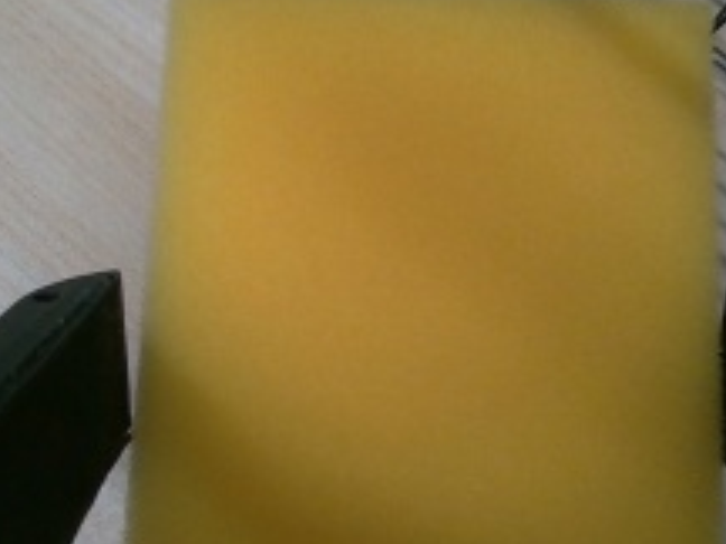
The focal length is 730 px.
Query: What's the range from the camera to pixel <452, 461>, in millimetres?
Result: ~82 mm
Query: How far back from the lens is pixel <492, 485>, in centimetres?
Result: ~8.2 cm
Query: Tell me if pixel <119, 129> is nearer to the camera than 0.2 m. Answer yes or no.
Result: yes
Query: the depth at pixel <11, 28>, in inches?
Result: ~4.8 in
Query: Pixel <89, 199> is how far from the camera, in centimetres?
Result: ~11.9 cm
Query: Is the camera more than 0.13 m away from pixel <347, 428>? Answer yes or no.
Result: no
